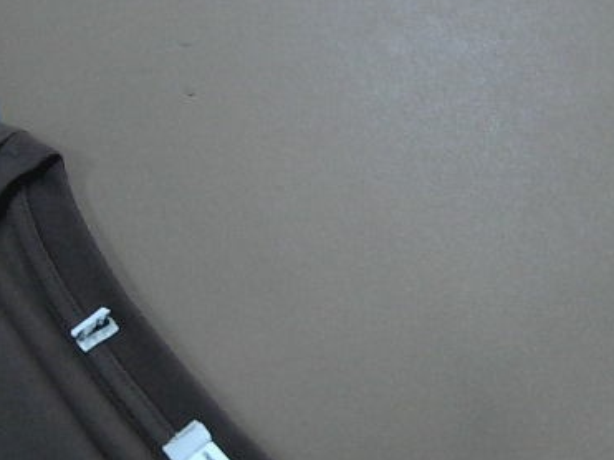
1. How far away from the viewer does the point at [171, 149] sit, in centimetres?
About 26.6 centimetres
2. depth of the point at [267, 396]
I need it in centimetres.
About 22.8 centimetres
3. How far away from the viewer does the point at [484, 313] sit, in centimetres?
About 22.8 centimetres
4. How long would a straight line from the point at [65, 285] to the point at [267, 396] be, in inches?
About 3.1 inches
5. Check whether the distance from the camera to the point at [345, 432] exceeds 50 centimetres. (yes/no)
No
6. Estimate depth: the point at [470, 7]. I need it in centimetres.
About 26.9 centimetres
